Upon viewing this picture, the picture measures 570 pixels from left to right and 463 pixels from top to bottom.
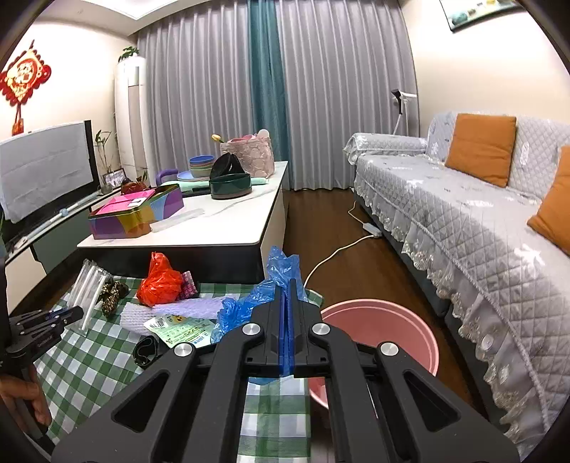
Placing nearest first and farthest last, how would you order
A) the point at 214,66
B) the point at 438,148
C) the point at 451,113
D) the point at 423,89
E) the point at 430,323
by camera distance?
1. the point at 430,323
2. the point at 451,113
3. the point at 438,148
4. the point at 423,89
5. the point at 214,66

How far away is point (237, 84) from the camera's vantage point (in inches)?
69.76

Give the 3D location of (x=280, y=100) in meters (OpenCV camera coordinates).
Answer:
(-0.041, -1.295, 1.845)

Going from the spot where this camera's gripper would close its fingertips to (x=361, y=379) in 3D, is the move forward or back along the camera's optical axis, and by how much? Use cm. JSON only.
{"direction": "back", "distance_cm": 7.7}

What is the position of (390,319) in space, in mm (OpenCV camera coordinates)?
(216, 175, 384)

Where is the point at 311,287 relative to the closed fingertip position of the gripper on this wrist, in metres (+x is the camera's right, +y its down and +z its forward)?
(0.110, 0.185, 0.747)

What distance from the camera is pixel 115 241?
0.44 meters

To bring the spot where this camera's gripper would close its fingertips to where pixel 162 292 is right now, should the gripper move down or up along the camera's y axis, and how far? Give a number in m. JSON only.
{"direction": "down", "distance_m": 0.066}

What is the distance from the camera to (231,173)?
0.77 meters

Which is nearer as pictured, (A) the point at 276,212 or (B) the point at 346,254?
(A) the point at 276,212

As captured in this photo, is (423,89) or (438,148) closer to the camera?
(438,148)

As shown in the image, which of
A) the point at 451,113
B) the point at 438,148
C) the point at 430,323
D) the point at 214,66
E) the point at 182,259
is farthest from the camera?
the point at 214,66

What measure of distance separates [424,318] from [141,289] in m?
0.85

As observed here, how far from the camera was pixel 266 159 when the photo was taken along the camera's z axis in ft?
2.97

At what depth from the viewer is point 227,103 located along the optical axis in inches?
73.48

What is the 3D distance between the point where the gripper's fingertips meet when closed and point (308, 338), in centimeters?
5.2

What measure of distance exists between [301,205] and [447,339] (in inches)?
59.38

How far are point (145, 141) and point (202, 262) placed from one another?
2021 mm

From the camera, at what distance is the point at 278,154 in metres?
2.04

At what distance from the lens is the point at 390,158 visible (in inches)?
52.59

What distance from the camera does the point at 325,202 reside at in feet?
6.16

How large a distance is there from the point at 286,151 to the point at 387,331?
199.9cm

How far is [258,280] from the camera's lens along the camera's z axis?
429mm

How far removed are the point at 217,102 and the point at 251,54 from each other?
625mm

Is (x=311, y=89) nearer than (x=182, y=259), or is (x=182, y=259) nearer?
(x=182, y=259)

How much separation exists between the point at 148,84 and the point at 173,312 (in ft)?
8.22

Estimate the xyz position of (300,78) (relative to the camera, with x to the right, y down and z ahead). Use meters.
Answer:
(0.157, -1.524, 1.750)
